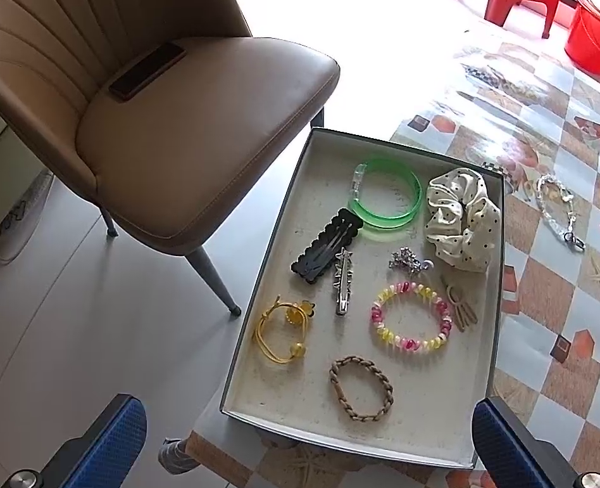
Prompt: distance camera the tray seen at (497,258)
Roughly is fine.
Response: I'd estimate 34 centimetres.

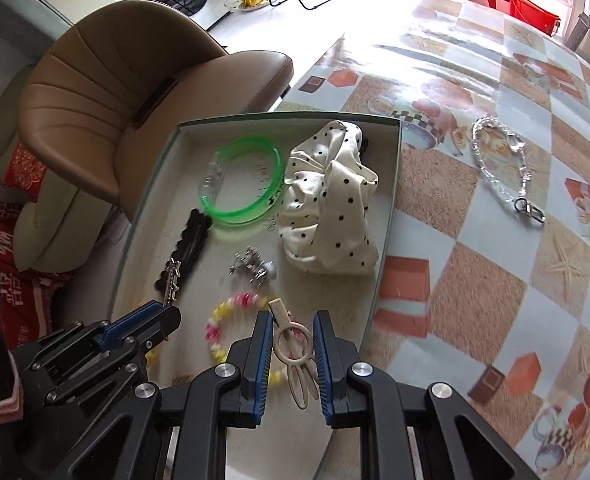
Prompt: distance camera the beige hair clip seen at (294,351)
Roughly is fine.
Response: I'd estimate 12 centimetres.

